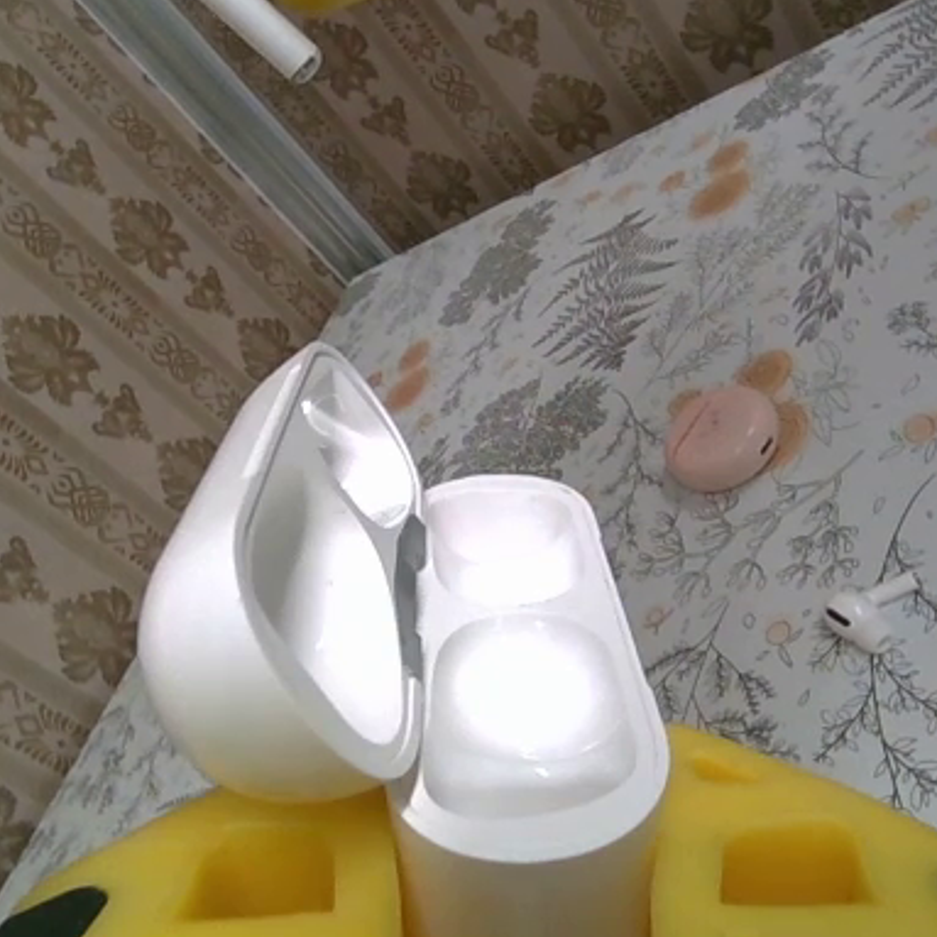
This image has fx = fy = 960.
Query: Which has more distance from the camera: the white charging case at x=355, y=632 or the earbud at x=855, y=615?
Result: The earbud
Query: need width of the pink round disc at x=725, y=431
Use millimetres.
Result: Around 45 mm
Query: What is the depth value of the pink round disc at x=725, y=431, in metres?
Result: Around 0.386 m
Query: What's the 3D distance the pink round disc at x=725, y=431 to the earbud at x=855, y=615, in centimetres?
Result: Around 10.7 cm
